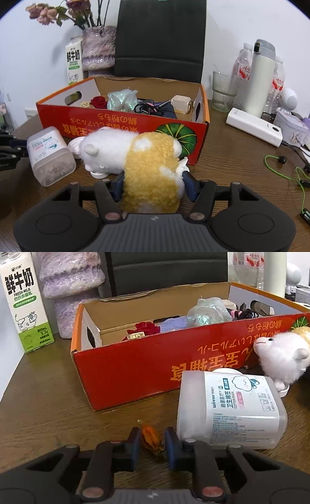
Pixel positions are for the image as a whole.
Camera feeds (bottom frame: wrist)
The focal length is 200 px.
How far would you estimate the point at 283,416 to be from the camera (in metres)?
0.12

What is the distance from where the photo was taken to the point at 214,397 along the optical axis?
0.473 feet

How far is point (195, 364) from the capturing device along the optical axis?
210 mm

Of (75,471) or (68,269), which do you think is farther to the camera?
(68,269)

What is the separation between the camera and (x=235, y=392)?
0.484ft

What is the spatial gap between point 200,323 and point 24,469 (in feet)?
0.82

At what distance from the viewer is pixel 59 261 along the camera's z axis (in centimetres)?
29.4

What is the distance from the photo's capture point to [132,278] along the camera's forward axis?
0.37 meters

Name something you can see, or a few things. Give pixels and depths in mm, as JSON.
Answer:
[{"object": "purple vase", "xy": [71, 273], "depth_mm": 314}, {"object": "milk carton", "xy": [24, 298], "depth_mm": 327}, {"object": "small dried orange flower bud", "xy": [151, 439], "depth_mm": 161}, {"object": "red cardboard box", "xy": [128, 375], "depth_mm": 193}, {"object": "cotton swab jar", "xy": [232, 410], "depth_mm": 133}]

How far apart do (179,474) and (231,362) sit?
141 millimetres

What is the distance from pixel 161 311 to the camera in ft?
1.32

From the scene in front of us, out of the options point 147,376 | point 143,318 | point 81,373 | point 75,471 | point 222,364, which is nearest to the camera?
point 75,471

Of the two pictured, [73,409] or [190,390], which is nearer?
[190,390]

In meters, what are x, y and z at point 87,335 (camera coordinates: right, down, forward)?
(-0.091, -0.057, 0.262)

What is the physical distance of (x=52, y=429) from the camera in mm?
194

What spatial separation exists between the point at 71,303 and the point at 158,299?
0.17 meters

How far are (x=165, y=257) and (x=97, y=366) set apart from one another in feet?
1.01

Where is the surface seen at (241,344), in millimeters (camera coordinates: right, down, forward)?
(97, -39, 213)
